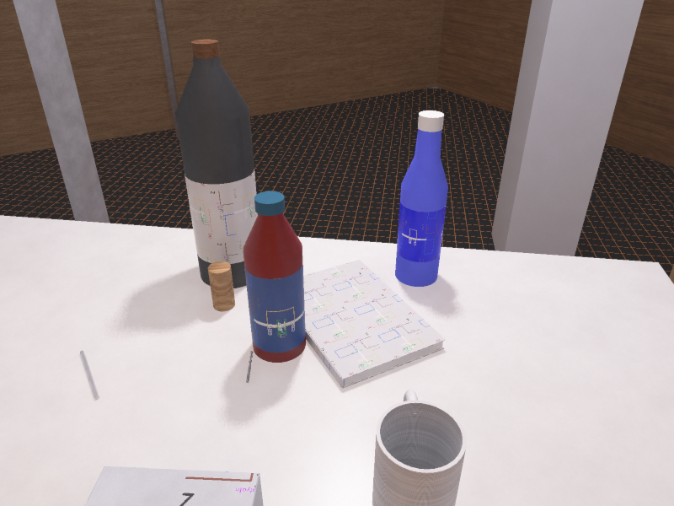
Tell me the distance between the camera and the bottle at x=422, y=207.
26 inches

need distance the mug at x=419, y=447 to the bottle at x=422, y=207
12 inches

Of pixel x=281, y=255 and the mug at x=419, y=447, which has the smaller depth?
the mug at x=419, y=447

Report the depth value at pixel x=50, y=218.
103 inches

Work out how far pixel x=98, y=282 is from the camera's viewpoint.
29 inches

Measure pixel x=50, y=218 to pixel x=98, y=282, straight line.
85 inches

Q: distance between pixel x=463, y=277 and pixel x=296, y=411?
13 inches

